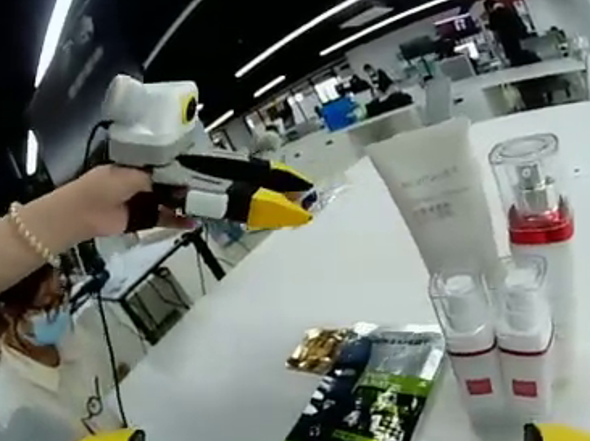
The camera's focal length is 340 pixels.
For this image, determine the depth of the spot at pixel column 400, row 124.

It's 256.2 cm away.

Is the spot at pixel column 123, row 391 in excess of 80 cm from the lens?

Nope.

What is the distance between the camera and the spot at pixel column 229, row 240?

It's roughly 429.0 cm from the lens.

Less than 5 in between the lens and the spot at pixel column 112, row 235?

Nope.

